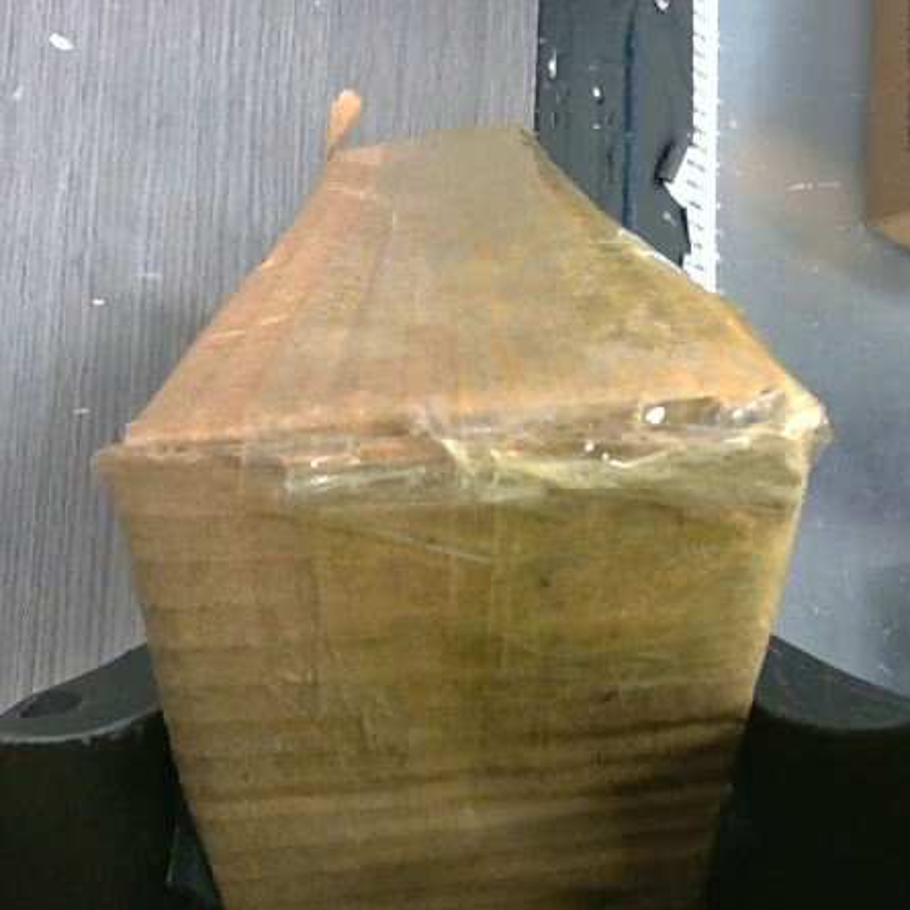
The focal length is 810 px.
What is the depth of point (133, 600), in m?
0.251
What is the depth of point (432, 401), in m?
0.058
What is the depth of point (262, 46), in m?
0.287
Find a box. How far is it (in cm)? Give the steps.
Position in the image: (457, 497)
Endpoints: (128, 539), (792, 535)
Size in the image = √((792 - 128)² + (539 - 535)²) = 664 px
Actual size ≈ 5.0 cm
Depth = focal length × actual size / size in the image = 810 × 5.0 / 664 = 6.1 cm
